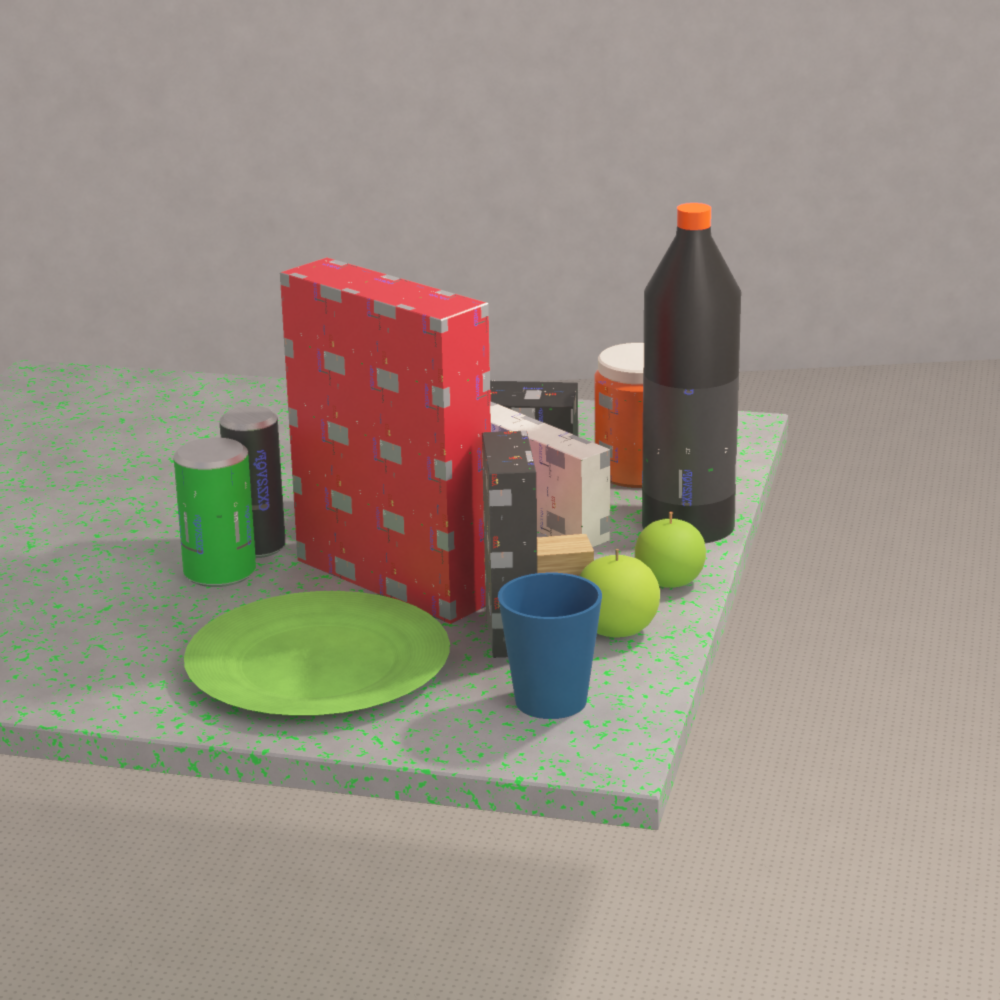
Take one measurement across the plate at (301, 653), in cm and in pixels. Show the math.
Real size ≈ 22.0 cm
Endpoints: (185, 653), (448, 653)
Apparent size = 448 − 185 = 263 px
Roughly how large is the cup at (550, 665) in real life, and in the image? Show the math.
Real size ≈ 11.7 cm
Endpoints: (550, 573), (550, 718)
Apparent size = 718 − 573 = 145 px
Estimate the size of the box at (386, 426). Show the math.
Real size ≈ 28.6 cm
Endpoints: (383, 274), (391, 597)
Apparent size = √((391 − 383)² + (597 − 274)²) = 323 px
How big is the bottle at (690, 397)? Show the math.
Real size ≈ 29.5 cm
Endpoints: (688, 522), (694, 203)
Apparent size = √((694 − 688)² + (522 − 203)²) = 319 px
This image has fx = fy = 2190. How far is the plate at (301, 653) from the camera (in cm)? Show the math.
Distance = focal length × real size ÷ apparent size = 2190 × 22.0 ÷ 263 = 183.2 cm
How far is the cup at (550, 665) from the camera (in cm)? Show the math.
Distance = focal length × real size ÷ apparent size = 2190 × 11.7 ÷ 145 = 176.7 cm
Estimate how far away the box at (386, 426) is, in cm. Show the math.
Distance = focal length × real size ÷ apparent size = 2190 × 28.6 ÷ 323 = 193.9 cm
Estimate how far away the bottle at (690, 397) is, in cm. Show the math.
Distance = focal length × real size ÷ apparent size = 2190 × 29.5 ÷ 319 = 202.5 cm
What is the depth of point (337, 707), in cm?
173.8
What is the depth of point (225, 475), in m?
1.927
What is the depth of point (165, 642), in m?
1.875
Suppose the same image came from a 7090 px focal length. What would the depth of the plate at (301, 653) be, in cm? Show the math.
Distance = focal length × real size ÷ apparent size = 7090 × 22.0 ÷ 263 = 593.1 cm
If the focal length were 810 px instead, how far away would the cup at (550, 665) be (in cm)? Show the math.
Distance = focal length × real size ÷ apparent size = 810 × 11.7 ÷ 145 = 65.4 cm
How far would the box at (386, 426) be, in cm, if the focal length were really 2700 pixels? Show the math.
Distance = focal length × real size ÷ apparent size = 2700 × 28.6 ÷ 323 = 239.1 cm
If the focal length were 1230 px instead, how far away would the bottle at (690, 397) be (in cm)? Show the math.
Distance = focal length × real size ÷ apparent size = 1230 × 29.5 ÷ 319 = 113.7 cm
